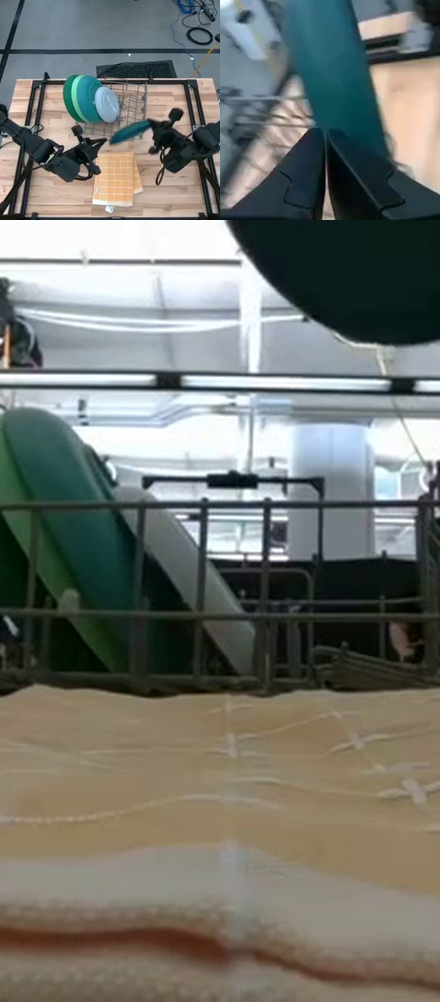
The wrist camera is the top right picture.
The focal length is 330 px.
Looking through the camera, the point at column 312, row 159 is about 8.2 cm away.
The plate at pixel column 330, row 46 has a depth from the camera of 10.9 cm.
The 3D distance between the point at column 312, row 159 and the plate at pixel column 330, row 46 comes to 4.3 cm.
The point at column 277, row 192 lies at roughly 6.4 cm from the camera.
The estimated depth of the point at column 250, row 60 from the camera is 304.6 cm.
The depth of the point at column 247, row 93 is 261.7 cm.
